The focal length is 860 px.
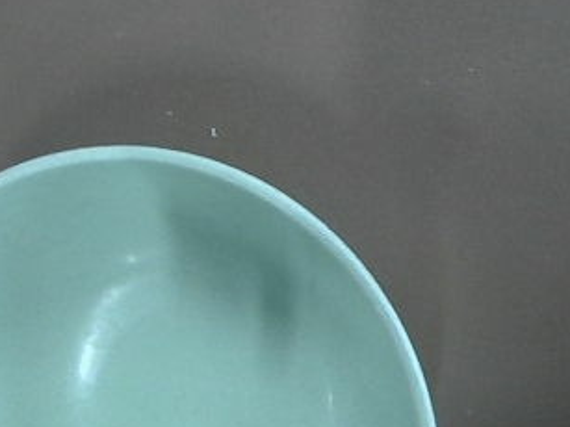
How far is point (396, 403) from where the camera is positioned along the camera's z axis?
0.193 m

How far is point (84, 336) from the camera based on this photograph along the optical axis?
0.240 metres

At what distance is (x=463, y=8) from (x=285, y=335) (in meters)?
0.099

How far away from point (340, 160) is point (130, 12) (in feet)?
0.240

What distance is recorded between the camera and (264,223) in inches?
7.68

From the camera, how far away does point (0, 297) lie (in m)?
0.220

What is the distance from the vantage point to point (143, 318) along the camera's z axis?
0.238 meters

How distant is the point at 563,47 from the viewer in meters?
0.217

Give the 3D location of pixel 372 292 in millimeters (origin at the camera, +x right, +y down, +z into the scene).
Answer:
(18, 16, 180)

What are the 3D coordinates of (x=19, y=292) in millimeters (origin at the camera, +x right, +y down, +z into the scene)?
(-66, 19, 223)

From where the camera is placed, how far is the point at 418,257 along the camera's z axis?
22.8cm

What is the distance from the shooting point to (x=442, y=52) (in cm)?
22.4

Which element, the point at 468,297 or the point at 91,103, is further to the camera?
the point at 91,103

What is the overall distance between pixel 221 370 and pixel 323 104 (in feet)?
0.250

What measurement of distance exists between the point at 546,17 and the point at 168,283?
12.3 centimetres

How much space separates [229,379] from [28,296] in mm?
56

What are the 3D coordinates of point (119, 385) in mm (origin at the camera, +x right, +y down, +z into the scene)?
(-44, 46, 240)

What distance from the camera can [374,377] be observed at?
0.204 m

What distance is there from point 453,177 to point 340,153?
3.1cm

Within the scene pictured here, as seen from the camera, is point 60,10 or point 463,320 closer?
point 463,320
